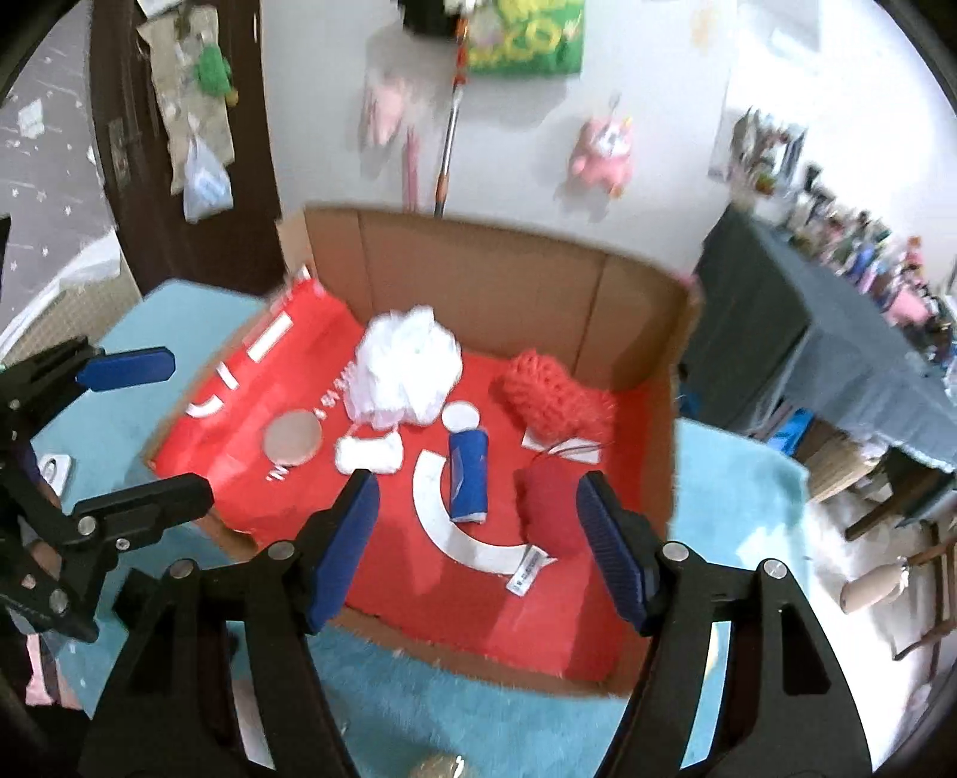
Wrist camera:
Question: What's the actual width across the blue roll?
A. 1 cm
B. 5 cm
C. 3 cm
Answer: C

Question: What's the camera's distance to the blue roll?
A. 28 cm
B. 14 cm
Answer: A

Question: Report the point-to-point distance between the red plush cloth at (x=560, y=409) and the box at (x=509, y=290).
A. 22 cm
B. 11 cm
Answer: B

